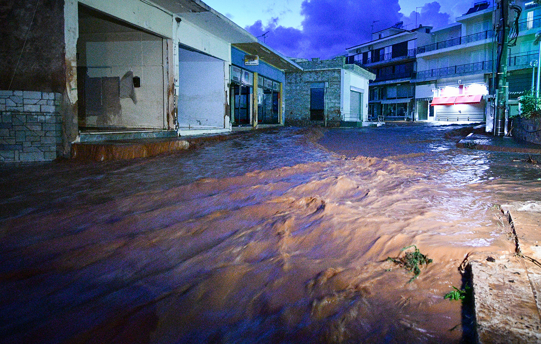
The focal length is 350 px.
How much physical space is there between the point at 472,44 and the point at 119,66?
36833 mm

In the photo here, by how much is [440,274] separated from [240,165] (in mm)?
4754

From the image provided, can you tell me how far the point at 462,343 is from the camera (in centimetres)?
178

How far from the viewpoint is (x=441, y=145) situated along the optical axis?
40.4 feet

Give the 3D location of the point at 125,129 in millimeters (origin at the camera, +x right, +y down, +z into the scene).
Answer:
(-4804, -1410, 11523)

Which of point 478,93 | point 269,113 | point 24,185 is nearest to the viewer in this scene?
point 24,185

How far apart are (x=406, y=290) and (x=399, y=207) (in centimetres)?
173

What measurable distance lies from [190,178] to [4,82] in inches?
198

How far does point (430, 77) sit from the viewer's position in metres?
40.8

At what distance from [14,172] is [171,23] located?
23.7ft

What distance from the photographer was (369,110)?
167ft

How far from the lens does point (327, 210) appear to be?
3.76 meters

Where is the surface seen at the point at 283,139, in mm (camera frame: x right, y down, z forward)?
(471, -1168, 12539)

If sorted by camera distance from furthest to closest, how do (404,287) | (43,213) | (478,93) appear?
(478,93)
(43,213)
(404,287)

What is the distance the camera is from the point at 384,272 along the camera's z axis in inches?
99.1

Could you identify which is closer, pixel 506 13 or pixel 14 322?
pixel 14 322

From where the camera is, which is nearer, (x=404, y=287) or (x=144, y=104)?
(x=404, y=287)

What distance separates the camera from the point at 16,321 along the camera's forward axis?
1.97 meters

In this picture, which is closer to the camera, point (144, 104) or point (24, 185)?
point (24, 185)

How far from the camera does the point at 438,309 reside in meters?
2.07

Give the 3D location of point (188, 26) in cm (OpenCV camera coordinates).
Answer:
(-290, -517, 1228)

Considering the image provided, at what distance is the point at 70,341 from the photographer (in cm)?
184

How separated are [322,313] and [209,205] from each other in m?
2.27
